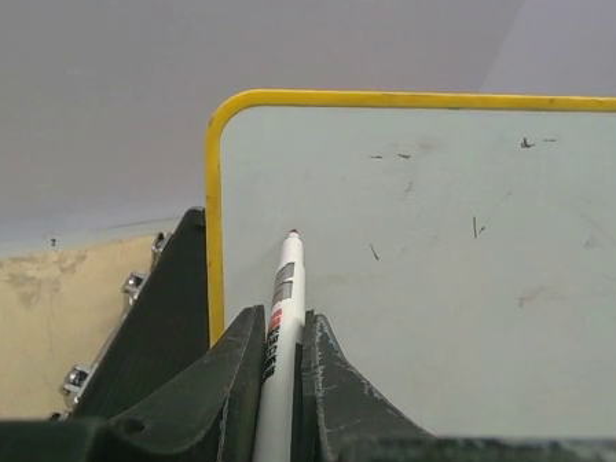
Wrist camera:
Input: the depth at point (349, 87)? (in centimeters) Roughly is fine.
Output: 63 cm
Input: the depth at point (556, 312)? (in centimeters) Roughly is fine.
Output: 26 cm
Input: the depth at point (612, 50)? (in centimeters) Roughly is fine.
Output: 67 cm
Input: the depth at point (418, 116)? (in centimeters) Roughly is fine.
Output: 22 cm
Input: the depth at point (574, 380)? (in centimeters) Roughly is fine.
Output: 27 cm
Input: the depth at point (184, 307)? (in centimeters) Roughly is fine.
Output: 37 cm
